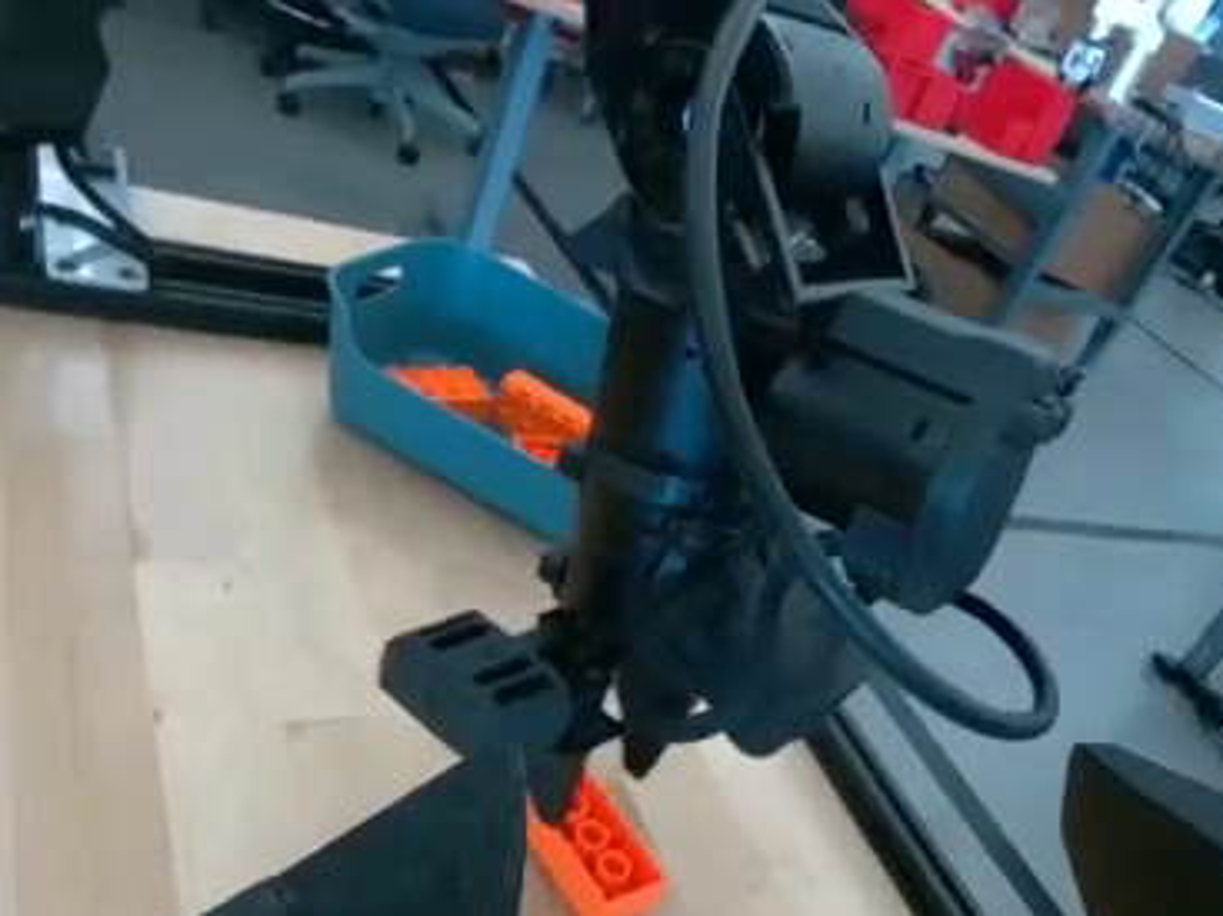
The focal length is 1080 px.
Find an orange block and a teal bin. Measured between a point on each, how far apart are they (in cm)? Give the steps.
Orange block: pixel (594, 851), depth ≈ 41.8 cm
Teal bin: pixel (438, 308), depth ≈ 66.6 cm
Gap in the image plane ≈ 30.3 cm
Depth gap = 66.6 − 41.8 = 24.8 cm
Total distance = √(gap in the image plane² + depth gap²) = √(30.3² + 24.8²) = 39.2 cm
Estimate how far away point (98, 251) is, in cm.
59.5
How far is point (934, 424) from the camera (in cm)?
27.5
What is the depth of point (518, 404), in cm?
63.4
